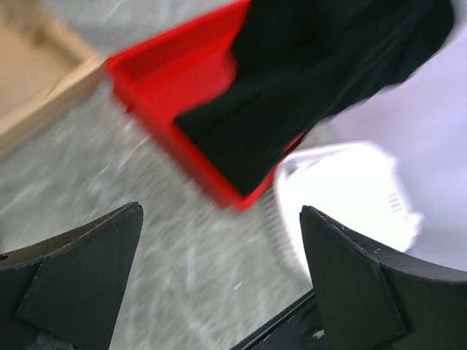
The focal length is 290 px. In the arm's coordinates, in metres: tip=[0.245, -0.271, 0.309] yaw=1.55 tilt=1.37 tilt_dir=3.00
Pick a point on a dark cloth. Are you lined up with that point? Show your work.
Dark cloth: pixel (314, 57)
Spot straight below the gripper: (114, 272)
Error right in the image ≈ 0.097 m
Error up in the image ≈ 0.173 m
Image right, in the arm's axes = (cos(yaw), sin(yaw)) = (cos(1.55), sin(1.55)) = (0.021, 1.000)
Image up, in the arm's axes = (-sin(yaw), cos(yaw)) = (-1.000, 0.021)
Move = error right × image right + error up × image up = 0.097 × (0.021, 1.000) + 0.173 × (-1.000, 0.021) = (-0.171, 0.101) m
New position = tip + move = (0.245, -0.271) + (-0.171, 0.101) = (0.074, -0.170) m
Distance to move = √((-0.171)² + 0.101²) = 0.199 m
Lined up (within 0.02 m)? 0.199 ≥ 0.02, so no
